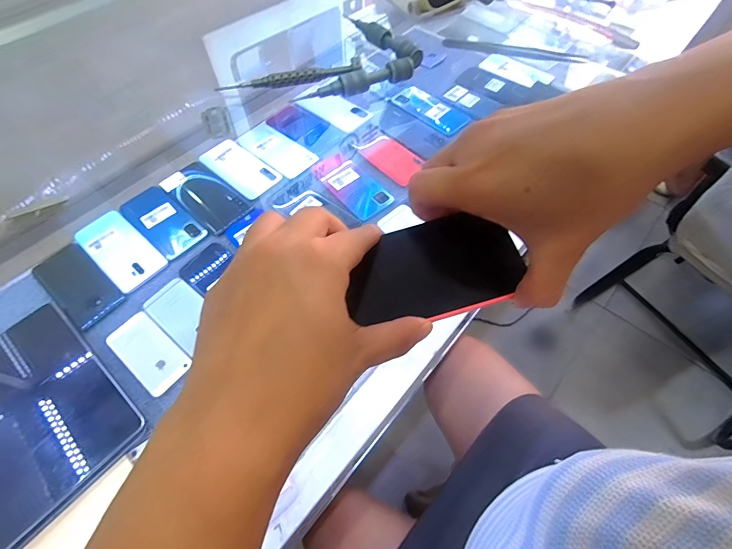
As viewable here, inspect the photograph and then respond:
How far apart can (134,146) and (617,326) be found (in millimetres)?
1427

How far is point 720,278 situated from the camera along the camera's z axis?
0.796 m

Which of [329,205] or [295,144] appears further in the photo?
[295,144]

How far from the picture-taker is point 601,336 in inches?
45.31

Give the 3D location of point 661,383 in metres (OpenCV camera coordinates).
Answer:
(0.898, 0.333, 1.078)

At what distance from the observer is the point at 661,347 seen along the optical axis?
1128 millimetres

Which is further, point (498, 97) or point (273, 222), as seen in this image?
point (498, 97)

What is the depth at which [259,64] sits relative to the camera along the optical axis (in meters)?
1.609

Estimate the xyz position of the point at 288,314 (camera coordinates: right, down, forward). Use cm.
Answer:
(-2.9, 1.5, 13.2)

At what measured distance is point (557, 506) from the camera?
0.672ft

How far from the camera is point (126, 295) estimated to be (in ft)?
1.696

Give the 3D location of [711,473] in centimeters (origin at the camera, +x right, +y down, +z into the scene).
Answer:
(17.1, 9.8, 17.5)

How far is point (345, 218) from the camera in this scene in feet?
1.949

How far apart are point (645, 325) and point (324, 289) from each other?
139.2 centimetres

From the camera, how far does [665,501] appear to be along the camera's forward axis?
17.2cm

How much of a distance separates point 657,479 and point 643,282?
1363 mm

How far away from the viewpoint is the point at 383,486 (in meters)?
0.942

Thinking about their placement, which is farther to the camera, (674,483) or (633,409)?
(633,409)

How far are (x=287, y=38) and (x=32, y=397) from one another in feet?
5.312

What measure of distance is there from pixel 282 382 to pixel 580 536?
0.609 feet

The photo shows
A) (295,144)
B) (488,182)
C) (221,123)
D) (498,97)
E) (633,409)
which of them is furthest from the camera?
(633,409)

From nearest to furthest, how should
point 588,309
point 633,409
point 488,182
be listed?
point 488,182 < point 633,409 < point 588,309

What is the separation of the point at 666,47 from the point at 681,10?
5.8 cm
